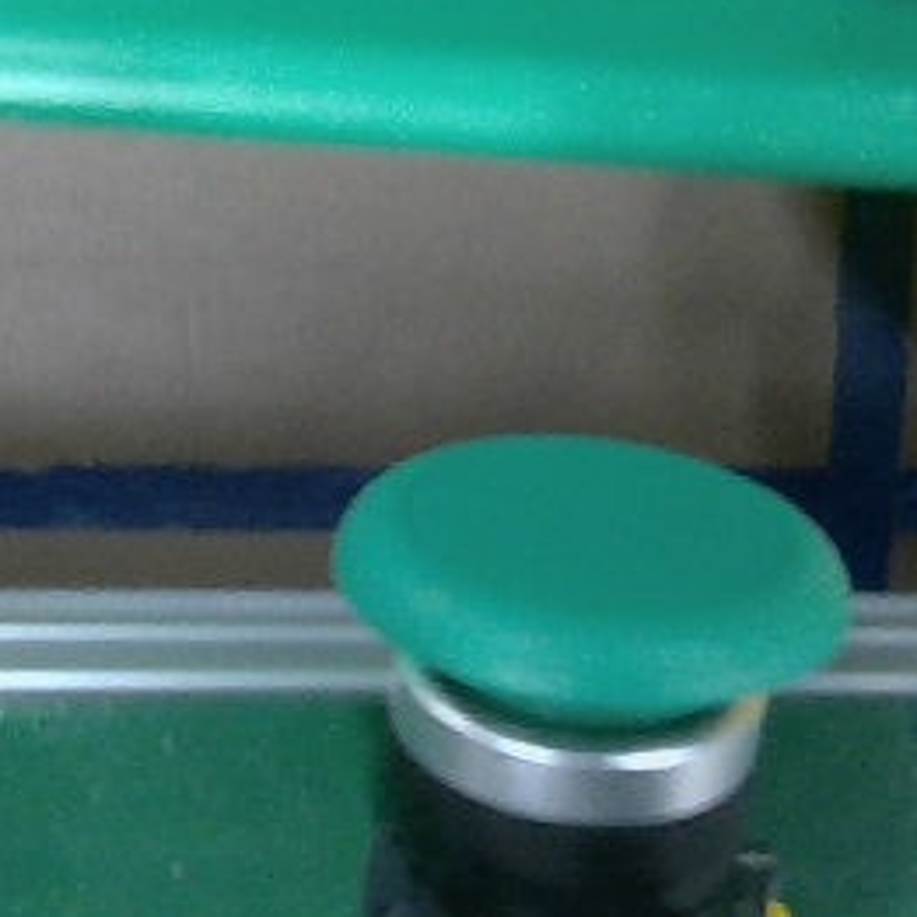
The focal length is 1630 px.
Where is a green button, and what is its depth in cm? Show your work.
Location: (600, 582)
Opposite edges: (336, 567), (849, 598)
Size in pixels = sqrt((849 - 336)^2 + (598 - 567)^2) = 514 px
Real size ≈ 4.2 cm
Distance = focal length * real size / size in pixels = 1630 * 4.2 / 514 = 13.3 cm
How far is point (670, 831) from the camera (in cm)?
12.9
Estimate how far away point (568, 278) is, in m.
0.220
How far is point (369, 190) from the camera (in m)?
0.217
